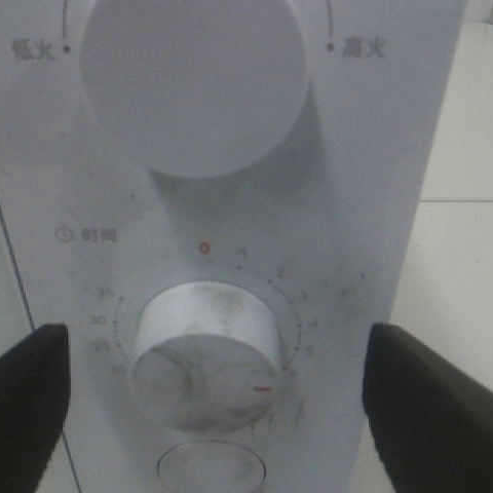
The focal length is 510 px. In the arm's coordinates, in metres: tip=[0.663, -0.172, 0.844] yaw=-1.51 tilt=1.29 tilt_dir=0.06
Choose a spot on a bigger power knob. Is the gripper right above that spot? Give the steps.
Bigger power knob: at (194, 81)
Where the gripper would land: (219, 359)
Error right in the picture ≈ -0.005 m
Error up in the picture ≈ 0.001 m
Picture right, in the arm's axes = (cos(yaw), sin(yaw)) = (cos(-1.51), sin(-1.51)) = (0.061, -0.998)
Picture up, in the arm's axes = (-sin(yaw), cos(yaw)) = (0.998, 0.061)
Move = error right × picture right + error up × picture up = -0.005 × (0.061, -0.998) + 0.001 × (0.998, 0.061) = (0.001, 0.005) m
Target = tip + move = (0.663, -0.172) + (0.001, 0.005) = (0.664, -0.167) m
Length of the move = √(0.001² + 0.005²) = 0.005 m
Lined up (within 0.02 m)? 0.005 < 0.02, so yes
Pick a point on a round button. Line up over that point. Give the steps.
Round button: at (212, 468)
Where the gripper would land: (219, 359)
Error right in the picture ≈ -0.001 m
Error up in the picture ≈ 0.009 m (as if seen from straight overhead; perspective puts the point's pixel below the landing spot)
Picture right, in the arm's axes = (cos(yaw), sin(yaw)) = (cos(-1.51), sin(-1.51)) = (0.061, -0.998)
Picture up, in the arm's axes = (-sin(yaw), cos(yaw)) = (0.998, 0.061)
Move = error right × picture right + error up × picture up = -0.001 × (0.061, -0.998) + 0.009 × (0.998, 0.061) = (0.009, 0.002) m
Target = tip + move = (0.663, -0.172) + (0.009, 0.002) = (0.672, -0.170) m
Length of the move = √(0.009² + 0.002²) = 0.009 m
Lined up to begin with (within 0.02 m)? 0.009 < 0.02, so yes
